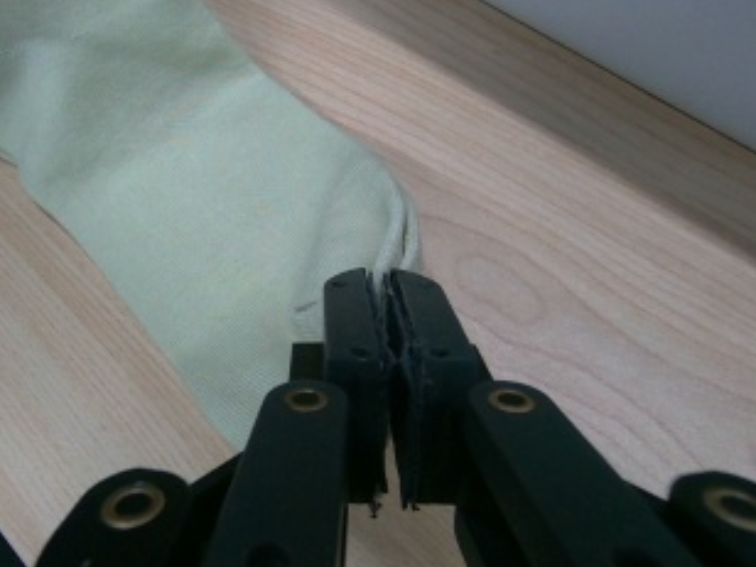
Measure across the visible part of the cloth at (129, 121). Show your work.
Actual span: about 7.7 cm
Edge pixels: (47, 207), (220, 26)
Apparent span = sqrt((220 - 47)^2 + (207 - 26)^2) = 250 px
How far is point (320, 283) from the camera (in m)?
0.115
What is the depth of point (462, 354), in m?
0.076
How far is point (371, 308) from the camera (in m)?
0.092
